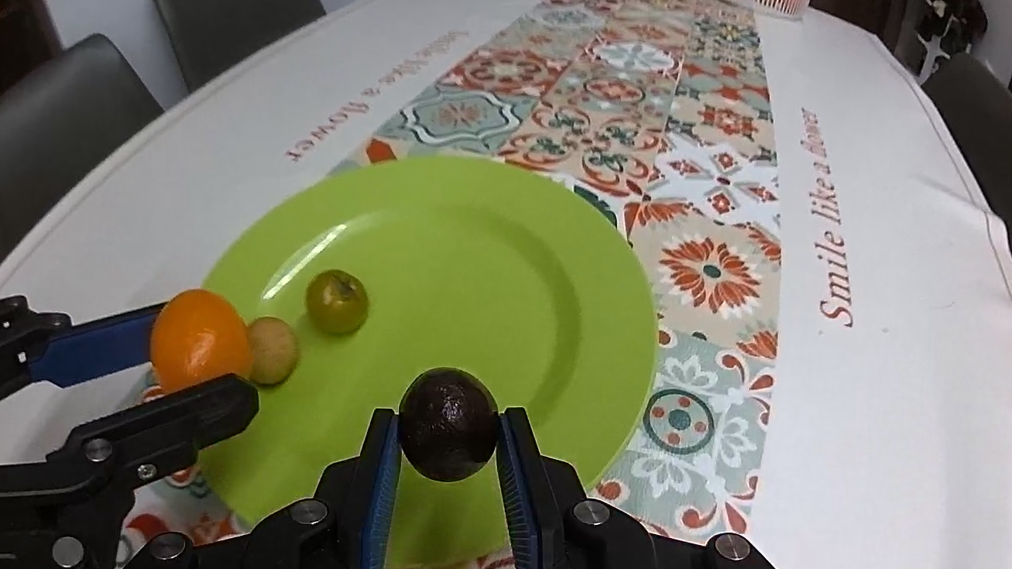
distant one of the green fruit near <335, 296>, the dark fruit near <447, 415>: the green fruit
the green fruit near <335, 296> - width: 0.028 meters
d(the dark fruit near <447, 415>, the green fruit near <335, 296>): 0.111 meters
width across the dark fruit near <447, 415>: 0.025 meters
